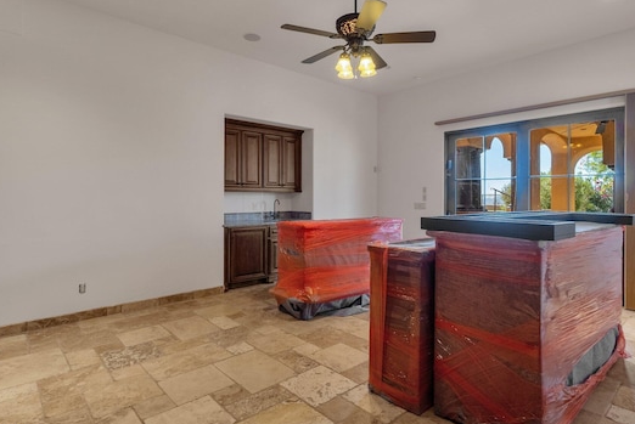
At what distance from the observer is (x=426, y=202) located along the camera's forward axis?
5876 mm

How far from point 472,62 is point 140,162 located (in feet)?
15.0

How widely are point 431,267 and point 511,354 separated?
59cm

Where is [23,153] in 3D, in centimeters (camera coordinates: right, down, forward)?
(-277, -56, 345)

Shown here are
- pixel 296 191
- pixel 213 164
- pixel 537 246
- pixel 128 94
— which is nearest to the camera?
pixel 537 246

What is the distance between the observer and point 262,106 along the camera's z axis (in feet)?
16.7

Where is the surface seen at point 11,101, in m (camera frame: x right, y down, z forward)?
(-2.84, -1.04, 3.38)

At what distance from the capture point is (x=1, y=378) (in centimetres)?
264

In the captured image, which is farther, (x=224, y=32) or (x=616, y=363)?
(x=224, y=32)

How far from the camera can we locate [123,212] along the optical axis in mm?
4022

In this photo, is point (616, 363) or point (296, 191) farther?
point (296, 191)

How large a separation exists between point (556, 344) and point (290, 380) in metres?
1.65

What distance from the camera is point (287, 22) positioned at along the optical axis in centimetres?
387

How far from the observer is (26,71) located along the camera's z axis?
3.43 m

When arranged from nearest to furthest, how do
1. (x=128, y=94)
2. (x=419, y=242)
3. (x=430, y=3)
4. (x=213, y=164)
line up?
(x=419, y=242) < (x=430, y=3) < (x=128, y=94) < (x=213, y=164)

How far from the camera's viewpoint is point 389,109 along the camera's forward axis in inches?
254

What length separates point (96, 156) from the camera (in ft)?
12.6

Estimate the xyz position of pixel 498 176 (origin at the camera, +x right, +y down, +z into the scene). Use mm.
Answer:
(2677, -528, 5089)

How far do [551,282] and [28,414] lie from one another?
300cm

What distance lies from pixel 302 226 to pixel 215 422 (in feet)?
6.26

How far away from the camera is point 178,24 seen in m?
4.00

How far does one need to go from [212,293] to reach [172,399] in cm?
243

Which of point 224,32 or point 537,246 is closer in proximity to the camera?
point 537,246
